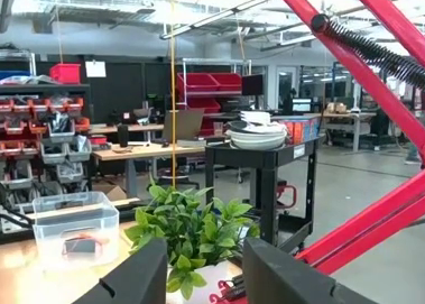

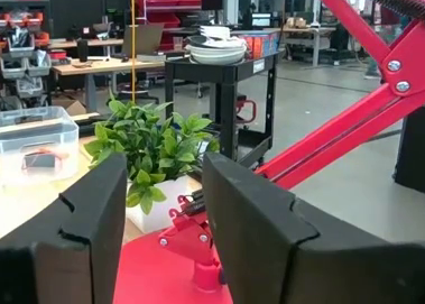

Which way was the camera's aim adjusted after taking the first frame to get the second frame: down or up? Down
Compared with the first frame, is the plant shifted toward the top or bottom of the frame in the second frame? Top
